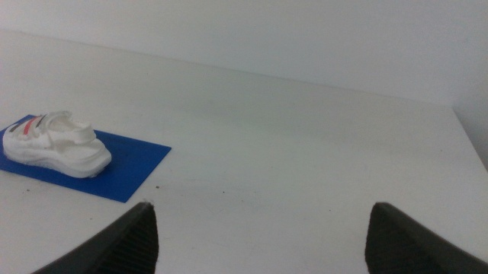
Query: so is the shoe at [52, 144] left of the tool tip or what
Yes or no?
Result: yes
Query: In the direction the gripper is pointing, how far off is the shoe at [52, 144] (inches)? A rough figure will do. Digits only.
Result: 8
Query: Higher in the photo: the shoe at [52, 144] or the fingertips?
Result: the shoe at [52, 144]
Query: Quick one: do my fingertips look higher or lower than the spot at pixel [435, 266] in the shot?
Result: higher
